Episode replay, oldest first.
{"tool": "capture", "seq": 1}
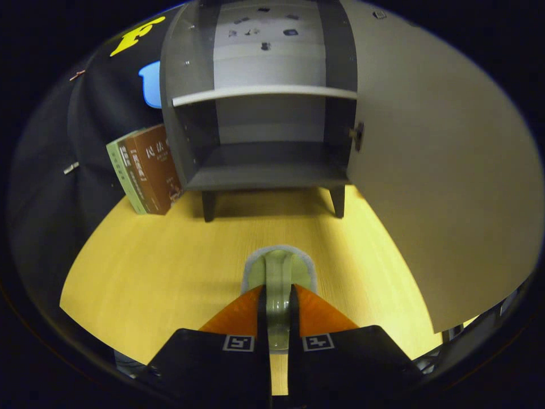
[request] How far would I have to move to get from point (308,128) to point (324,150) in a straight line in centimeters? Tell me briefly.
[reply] Just about 12.4 centimeters.
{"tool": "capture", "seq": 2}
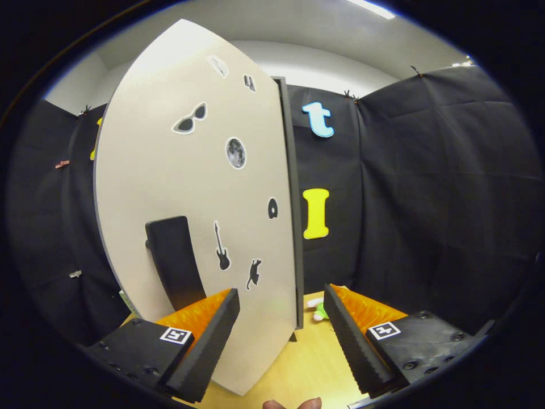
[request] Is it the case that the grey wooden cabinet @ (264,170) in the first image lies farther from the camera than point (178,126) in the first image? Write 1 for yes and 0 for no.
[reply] 1
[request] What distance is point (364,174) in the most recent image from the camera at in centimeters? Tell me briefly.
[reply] Roughly 105.1 centimeters.
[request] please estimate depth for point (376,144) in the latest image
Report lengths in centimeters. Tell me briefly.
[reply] 93.6 centimeters from the camera.
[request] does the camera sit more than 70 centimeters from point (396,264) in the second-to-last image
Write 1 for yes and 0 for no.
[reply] 0
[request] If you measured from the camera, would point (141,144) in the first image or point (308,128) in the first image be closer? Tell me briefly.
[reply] Closer: point (141,144) in the first image
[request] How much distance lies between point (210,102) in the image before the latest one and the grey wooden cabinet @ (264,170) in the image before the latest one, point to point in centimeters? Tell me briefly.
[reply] Roughly 29.2 centimeters in a straight line.
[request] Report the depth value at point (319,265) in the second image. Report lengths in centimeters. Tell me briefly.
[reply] The depth is 104.8 centimeters.
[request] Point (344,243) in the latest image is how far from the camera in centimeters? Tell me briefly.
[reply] 107.4 centimeters from the camera.
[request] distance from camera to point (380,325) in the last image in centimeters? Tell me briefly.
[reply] 6.1 centimeters or so.
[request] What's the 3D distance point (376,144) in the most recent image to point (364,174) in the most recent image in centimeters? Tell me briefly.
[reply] Just about 23.6 centimeters.
